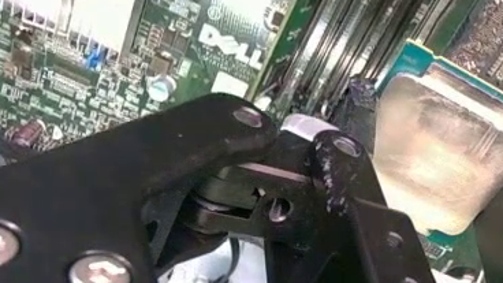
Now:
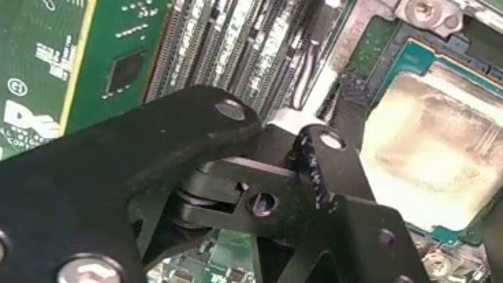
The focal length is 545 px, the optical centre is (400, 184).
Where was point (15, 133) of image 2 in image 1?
[204, 49]
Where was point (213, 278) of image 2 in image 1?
hidden
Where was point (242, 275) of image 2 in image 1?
hidden
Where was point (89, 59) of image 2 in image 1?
out of view
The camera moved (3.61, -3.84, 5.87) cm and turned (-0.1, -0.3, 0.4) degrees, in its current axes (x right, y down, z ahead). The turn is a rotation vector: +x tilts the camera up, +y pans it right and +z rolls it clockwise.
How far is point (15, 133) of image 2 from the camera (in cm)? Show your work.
Match in image 1: (204, 49)
Lens distortion: too large to triangulate
Estimated depth ≈ 15.8 cm
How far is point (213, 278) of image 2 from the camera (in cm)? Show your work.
Match in image 1: hidden, so can't triangulate
Estimated depth ≈ 19.1 cm
